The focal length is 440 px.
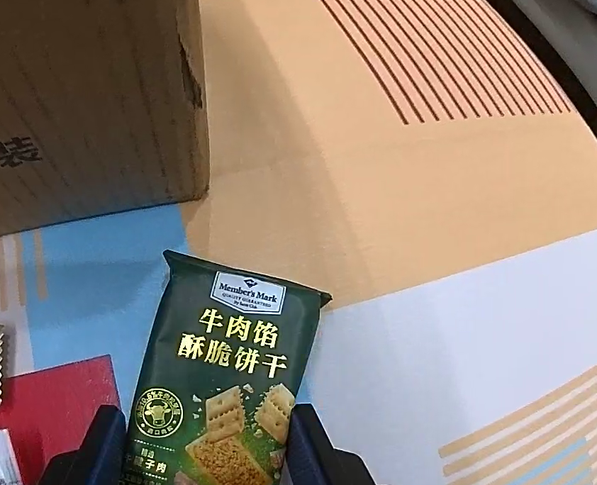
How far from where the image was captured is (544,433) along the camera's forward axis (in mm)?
145

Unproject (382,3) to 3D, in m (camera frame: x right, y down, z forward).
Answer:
(0.058, -0.145, 0.236)

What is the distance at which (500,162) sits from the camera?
7.69 inches

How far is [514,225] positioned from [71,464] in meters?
0.189

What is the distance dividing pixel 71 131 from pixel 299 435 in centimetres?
9.8

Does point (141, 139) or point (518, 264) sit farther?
point (518, 264)

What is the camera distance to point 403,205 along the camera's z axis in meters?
0.175

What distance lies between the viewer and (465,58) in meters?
0.226

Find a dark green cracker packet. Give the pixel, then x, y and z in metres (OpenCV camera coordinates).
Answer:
[223, 413], at (-0.019, 0.045, 0.109)

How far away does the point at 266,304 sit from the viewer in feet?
0.398

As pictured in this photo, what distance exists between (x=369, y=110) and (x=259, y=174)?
0.064 metres

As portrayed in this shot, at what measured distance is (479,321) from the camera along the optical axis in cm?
15.9

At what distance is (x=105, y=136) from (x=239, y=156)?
6.9 cm

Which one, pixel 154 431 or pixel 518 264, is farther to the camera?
pixel 518 264

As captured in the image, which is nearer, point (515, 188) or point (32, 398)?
point (32, 398)

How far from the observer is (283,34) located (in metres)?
0.209

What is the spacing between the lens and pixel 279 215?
164 millimetres

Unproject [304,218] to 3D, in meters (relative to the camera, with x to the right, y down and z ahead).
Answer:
(0.002, -0.009, 0.165)
